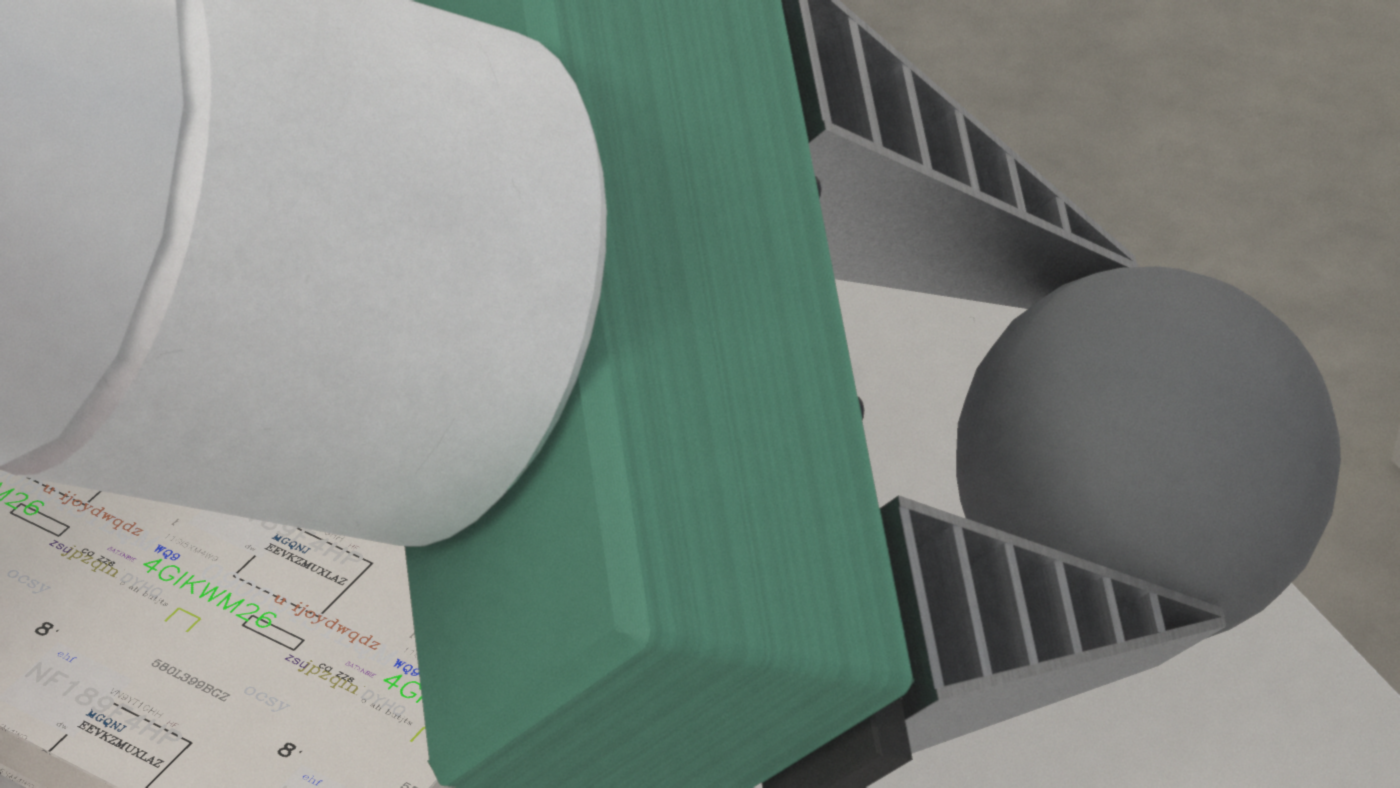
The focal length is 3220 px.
Question: hey which is further back, the spot at <66, 383> or the ball at <1155, 436>
Answer: the ball at <1155, 436>

Question: how much further back is the spot at <205, 594> compared to the spot at <460, 10>
Answer in centimetres.
Answer: 35.1 centimeters

Question: Which is closer to the camera if you compare the spot at <383, 595> and the spot at <974, 549>?
Answer: the spot at <974, 549>

Question: 100 centimeters — is the spot at <1067, 186> closer than that to the camera?
Answer: no

Question: Camera distance of the spot at <101, 761> in centimetres?
Answer: 73.1 centimeters

